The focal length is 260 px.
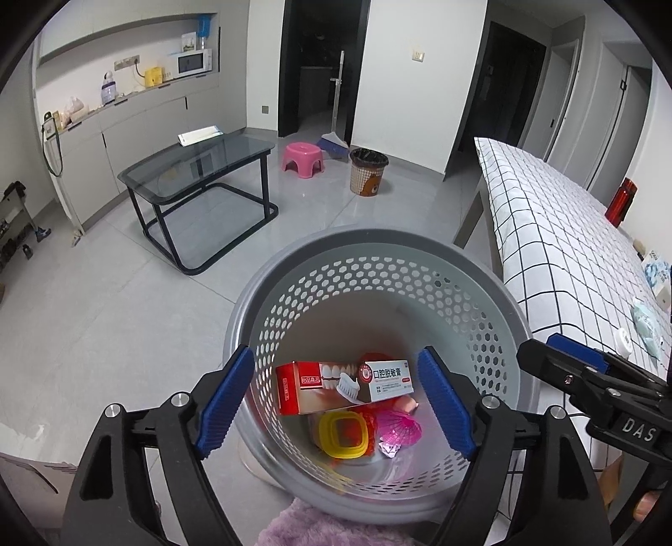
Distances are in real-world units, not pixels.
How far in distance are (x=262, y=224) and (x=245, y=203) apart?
270mm

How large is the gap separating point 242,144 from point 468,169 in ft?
7.763

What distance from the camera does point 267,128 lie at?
93.33 inches

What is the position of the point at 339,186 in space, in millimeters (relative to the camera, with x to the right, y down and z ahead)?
(22, -660, 1725)

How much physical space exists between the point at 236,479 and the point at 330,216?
1371 millimetres

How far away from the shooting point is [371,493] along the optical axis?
0.126m

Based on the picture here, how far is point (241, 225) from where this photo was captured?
134.5 cm

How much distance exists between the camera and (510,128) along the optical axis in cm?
239.7

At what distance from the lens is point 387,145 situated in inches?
81.12

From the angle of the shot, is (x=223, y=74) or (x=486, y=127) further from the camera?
(x=486, y=127)

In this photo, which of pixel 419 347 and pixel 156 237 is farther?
pixel 156 237

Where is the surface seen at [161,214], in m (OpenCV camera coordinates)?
(-0.723, -0.272, 0.859)

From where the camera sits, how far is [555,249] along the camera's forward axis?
253 millimetres

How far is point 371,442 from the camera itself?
317 millimetres

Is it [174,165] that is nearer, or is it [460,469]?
[460,469]

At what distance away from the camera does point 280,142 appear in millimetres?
2251

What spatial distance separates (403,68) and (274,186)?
1.422 metres

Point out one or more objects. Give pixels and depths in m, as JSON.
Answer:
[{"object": "grey perforated basket", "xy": [378, 269], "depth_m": 0.291}, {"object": "toothpaste box", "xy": [345, 384], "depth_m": 0.263}]
